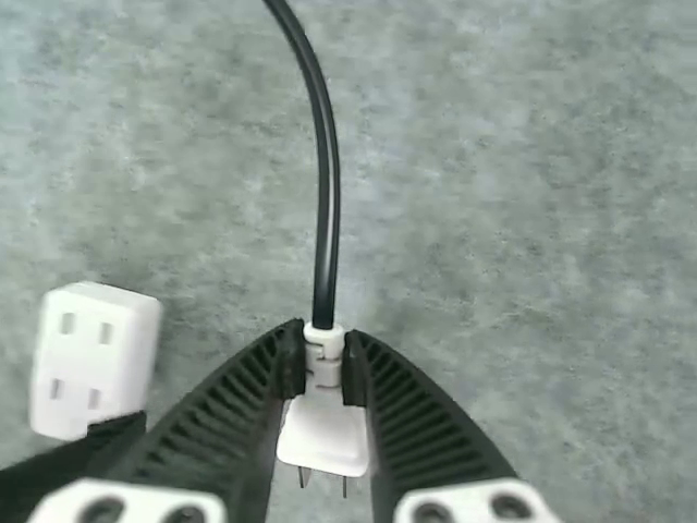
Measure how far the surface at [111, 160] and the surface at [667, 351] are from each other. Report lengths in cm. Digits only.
20.5
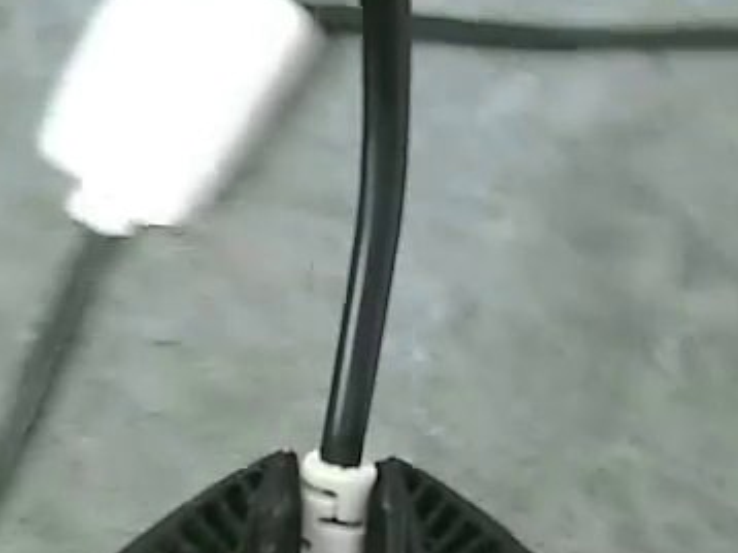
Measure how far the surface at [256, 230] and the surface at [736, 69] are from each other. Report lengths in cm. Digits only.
10.7
